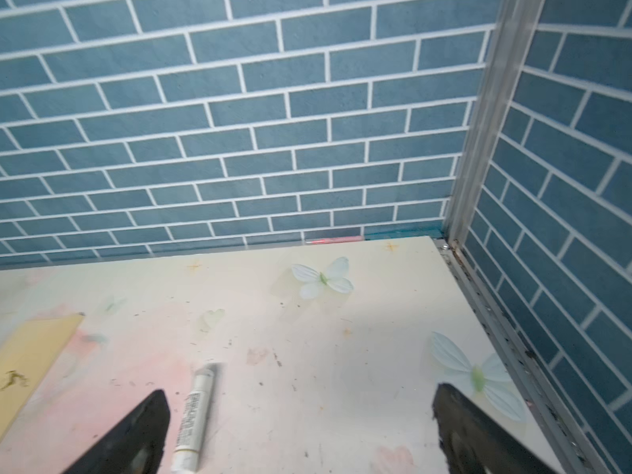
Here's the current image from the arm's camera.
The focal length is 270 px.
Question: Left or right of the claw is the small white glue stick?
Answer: left

